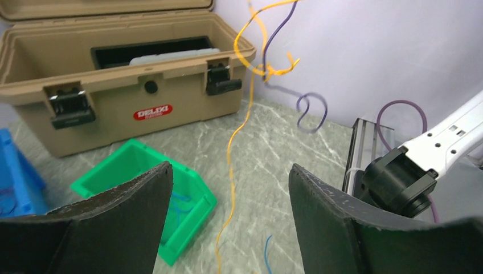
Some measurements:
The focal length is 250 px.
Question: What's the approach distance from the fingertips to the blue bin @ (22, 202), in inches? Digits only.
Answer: 1.7

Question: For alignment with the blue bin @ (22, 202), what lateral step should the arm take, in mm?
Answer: 258 to the left

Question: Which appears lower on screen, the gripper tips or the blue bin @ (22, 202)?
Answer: the blue bin @ (22, 202)

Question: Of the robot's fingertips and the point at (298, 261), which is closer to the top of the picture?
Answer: the robot's fingertips

